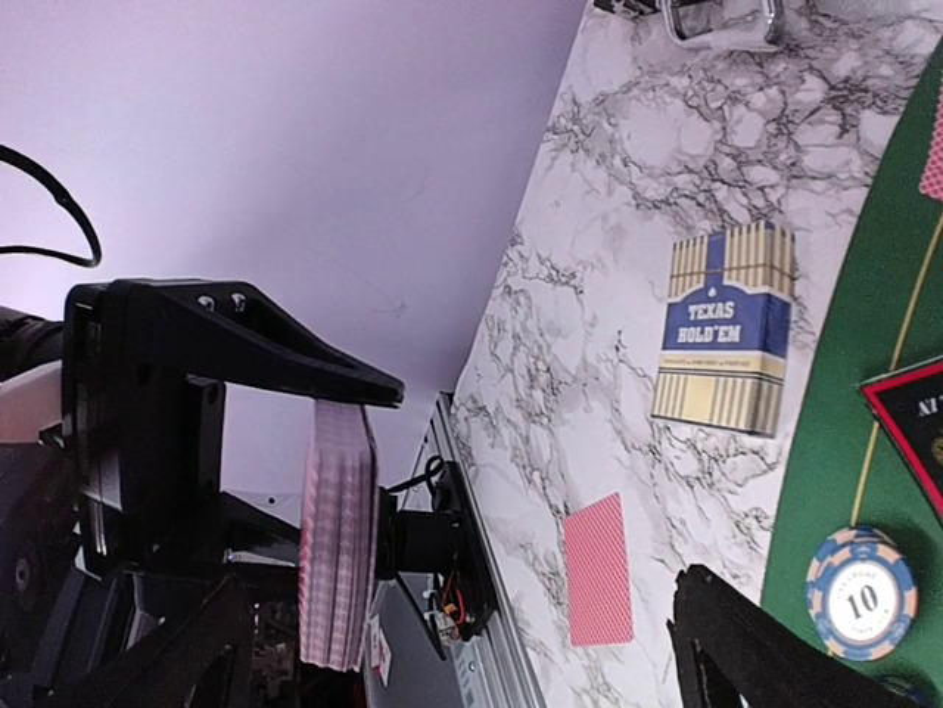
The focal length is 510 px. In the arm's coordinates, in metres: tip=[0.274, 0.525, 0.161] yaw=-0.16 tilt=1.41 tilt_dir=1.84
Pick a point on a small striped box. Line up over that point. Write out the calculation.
Small striped box: at (722, 365)
Where the gripper would land: (817, 583)
Offset right in the image ~ -0.009 m
Offset up in the image ~ 0.099 m
Image right, in the arm's axes = (cos(yaw), sin(yaw)) = (cos(-0.16), sin(-0.16)) = (0.987, -0.159)
Image up, in the arm's axes = (-sin(yaw), cos(yaw)) = (0.159, 0.987)
Move = offset right * image right + offset up * image up = -0.009 * (0.987, -0.159) + 0.099 * (0.159, 0.987) = (0.007, 0.099) m
Target = tip + move = (0.274, 0.525) + (0.007, 0.099) = (0.281, 0.624) m
Distance to move = sqrt(0.007**2 + 0.099**2) = 0.099 m
Lined up already (within 0.02 m)? 0.099 >= 0.02, so no
